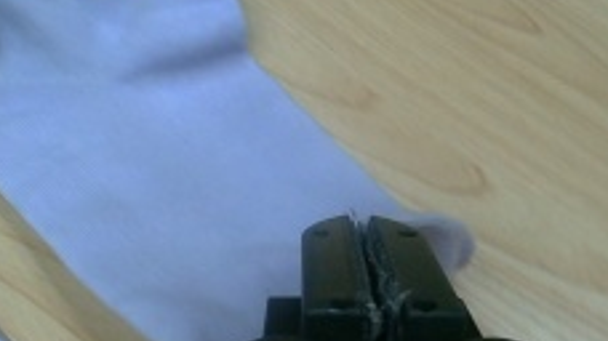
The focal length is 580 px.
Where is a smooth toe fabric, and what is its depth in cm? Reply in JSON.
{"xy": [110, 107], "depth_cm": 16.6}
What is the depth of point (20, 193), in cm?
15.6
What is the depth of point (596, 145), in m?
0.178
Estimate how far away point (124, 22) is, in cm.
17.5
